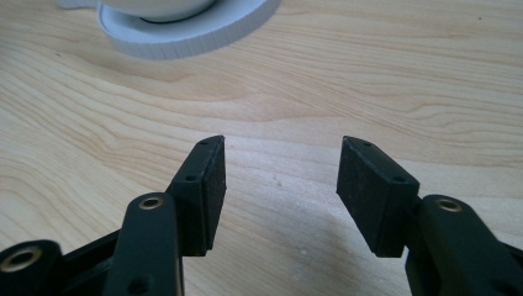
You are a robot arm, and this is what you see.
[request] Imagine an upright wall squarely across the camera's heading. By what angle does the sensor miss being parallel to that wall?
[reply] 56 deg
